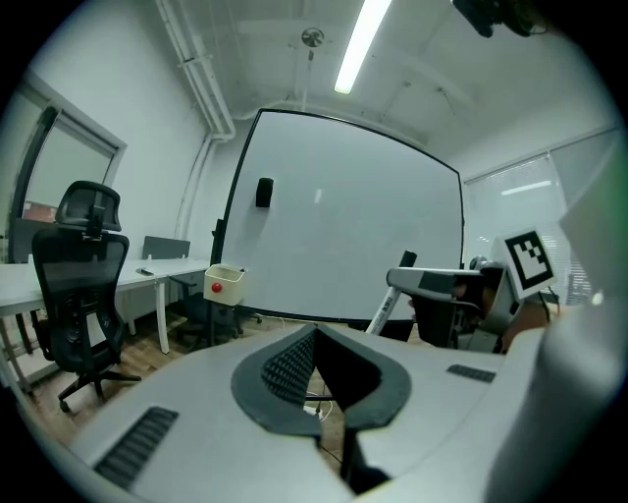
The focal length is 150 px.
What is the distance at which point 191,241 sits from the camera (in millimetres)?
1932

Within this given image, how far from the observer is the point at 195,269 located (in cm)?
132.9

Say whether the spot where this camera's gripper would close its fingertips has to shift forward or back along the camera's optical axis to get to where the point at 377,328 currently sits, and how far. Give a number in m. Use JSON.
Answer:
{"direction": "forward", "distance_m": 0.061}

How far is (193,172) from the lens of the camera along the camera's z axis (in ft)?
5.625

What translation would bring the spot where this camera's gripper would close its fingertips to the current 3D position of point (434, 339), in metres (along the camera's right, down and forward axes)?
(0.146, 0.059, 0.031)

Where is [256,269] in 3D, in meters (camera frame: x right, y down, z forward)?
(-0.208, 0.068, 0.521)

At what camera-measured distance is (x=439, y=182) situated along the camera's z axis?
0.618 meters

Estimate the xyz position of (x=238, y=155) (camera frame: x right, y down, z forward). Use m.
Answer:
(-1.200, -1.542, 2.005)

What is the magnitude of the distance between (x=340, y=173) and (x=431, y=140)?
3.083 meters

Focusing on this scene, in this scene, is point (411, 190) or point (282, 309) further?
point (411, 190)

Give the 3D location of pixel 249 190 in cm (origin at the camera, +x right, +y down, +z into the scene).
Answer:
(-24.4, -23.4, 51.9)

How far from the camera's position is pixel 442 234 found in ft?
2.002

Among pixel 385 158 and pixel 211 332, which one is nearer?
pixel 211 332

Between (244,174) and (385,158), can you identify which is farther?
(385,158)

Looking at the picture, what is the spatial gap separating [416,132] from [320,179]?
310.2 cm

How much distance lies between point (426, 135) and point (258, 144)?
3303 mm

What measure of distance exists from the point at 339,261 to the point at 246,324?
193.4 centimetres

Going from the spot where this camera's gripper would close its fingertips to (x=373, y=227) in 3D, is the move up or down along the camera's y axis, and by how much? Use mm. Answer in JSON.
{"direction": "up", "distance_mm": 149}

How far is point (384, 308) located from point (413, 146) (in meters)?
0.892

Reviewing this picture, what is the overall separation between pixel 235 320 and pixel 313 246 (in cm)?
179.6

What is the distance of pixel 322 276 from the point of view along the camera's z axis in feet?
1.787

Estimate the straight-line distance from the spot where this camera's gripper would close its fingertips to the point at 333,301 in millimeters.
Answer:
465

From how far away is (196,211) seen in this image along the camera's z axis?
193.6 centimetres

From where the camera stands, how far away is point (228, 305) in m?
0.418

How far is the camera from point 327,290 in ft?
1.793
